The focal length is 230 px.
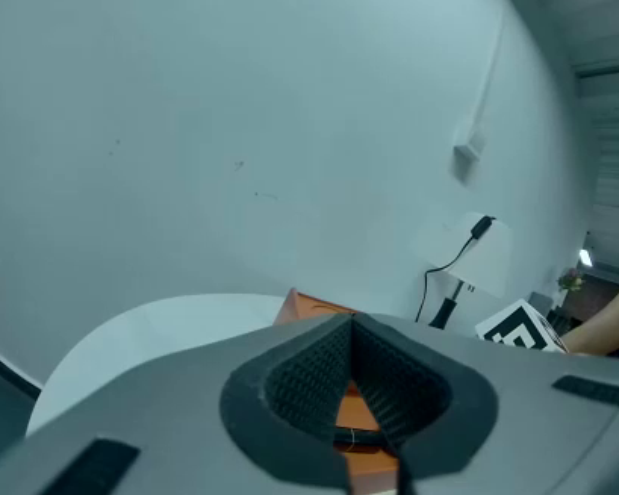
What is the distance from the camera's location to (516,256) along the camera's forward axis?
31.13 inches

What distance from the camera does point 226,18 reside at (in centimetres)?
31.9

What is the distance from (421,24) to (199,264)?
832 mm

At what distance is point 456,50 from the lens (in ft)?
1.432

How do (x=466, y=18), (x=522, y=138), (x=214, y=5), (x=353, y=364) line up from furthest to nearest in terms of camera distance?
(x=522, y=138) > (x=466, y=18) > (x=214, y=5) > (x=353, y=364)

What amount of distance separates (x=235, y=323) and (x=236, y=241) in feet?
0.593

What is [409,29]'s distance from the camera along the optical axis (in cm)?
39.3

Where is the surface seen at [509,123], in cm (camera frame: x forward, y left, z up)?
(56.6, -73.5, 43.5)

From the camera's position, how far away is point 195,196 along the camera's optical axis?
16.94 inches

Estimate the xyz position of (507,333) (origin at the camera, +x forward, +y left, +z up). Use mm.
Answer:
(171, -184, -94)

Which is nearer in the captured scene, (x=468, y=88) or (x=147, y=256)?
(x=147, y=256)

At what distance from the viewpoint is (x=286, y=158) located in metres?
0.447

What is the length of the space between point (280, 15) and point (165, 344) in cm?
60.7

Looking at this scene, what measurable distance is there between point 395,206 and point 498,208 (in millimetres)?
491

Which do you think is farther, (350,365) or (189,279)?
(189,279)

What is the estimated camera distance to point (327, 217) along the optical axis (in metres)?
0.509

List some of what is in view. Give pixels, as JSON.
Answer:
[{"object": "box", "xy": [365, 463]}]

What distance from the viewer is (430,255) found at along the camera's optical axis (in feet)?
2.047
